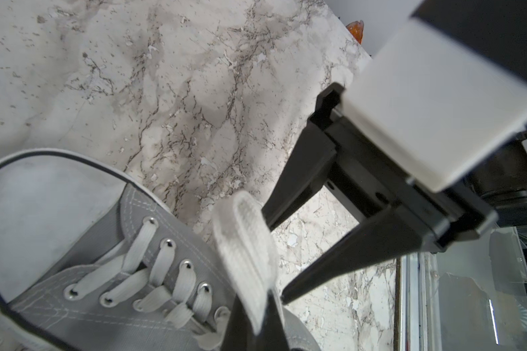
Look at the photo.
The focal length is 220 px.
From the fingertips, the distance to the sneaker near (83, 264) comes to 0.087 meters.
